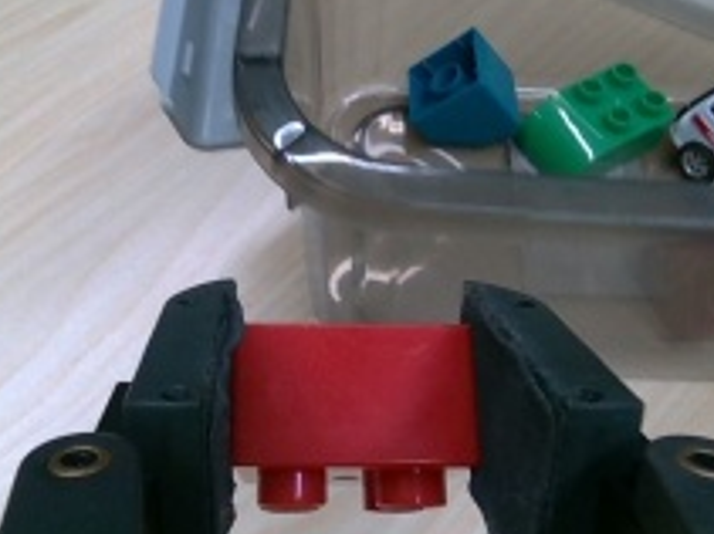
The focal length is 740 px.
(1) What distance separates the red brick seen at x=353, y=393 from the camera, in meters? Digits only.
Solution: 0.096
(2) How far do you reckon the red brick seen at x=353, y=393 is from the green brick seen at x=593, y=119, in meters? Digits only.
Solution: 0.223
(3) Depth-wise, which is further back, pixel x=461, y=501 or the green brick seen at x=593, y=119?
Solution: green brick seen at x=593, y=119
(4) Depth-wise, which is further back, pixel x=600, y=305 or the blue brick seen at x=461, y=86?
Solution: blue brick seen at x=461, y=86
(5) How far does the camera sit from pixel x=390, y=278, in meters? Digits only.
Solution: 0.203
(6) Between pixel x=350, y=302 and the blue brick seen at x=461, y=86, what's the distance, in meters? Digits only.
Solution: 0.111
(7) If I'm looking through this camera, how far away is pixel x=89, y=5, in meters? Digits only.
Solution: 0.334
